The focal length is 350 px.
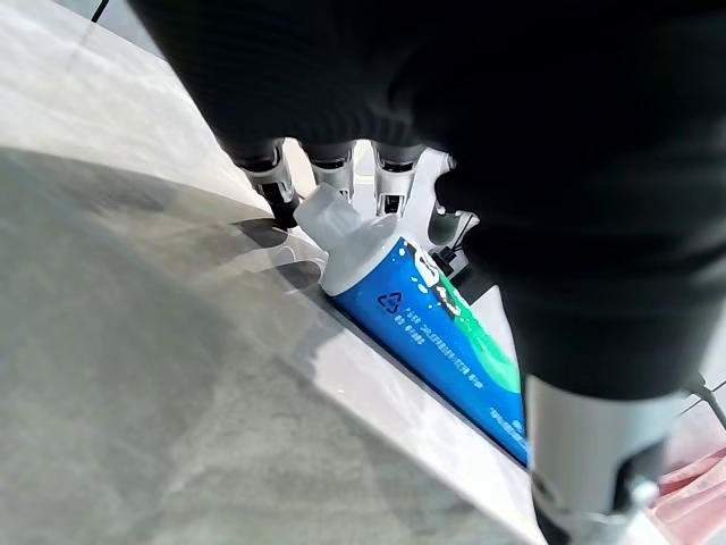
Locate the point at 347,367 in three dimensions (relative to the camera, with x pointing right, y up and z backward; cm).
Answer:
(-0.7, -2.4, -11.8)

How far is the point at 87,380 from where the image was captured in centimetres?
8.6

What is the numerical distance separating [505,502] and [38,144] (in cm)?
17.7

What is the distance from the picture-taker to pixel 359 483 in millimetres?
111

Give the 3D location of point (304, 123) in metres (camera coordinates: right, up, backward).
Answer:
(-0.013, 0.036, -0.073)

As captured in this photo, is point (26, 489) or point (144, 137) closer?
point (26, 489)

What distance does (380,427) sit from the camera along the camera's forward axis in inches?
4.27

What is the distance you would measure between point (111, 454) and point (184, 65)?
0.096 m

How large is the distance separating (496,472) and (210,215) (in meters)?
0.147

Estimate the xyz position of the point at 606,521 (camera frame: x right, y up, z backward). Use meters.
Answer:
(0.056, -0.054, -0.082)

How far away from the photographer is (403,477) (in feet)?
0.371

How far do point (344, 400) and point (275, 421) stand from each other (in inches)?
0.79

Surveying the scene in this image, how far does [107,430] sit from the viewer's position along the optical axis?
0.091m

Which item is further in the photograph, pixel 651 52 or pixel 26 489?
pixel 26 489

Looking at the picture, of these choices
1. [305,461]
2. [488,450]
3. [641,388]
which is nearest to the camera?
[641,388]

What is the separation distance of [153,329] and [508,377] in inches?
5.48

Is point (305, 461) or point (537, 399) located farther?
point (305, 461)

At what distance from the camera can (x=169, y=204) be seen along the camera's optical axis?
0.105 m

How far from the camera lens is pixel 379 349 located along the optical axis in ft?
0.480

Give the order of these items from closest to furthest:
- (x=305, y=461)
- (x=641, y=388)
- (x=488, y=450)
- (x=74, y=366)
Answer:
(x=641, y=388)
(x=74, y=366)
(x=305, y=461)
(x=488, y=450)

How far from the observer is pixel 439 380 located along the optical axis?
15.2cm

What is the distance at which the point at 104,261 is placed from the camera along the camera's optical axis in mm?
79

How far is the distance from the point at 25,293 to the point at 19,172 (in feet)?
0.087
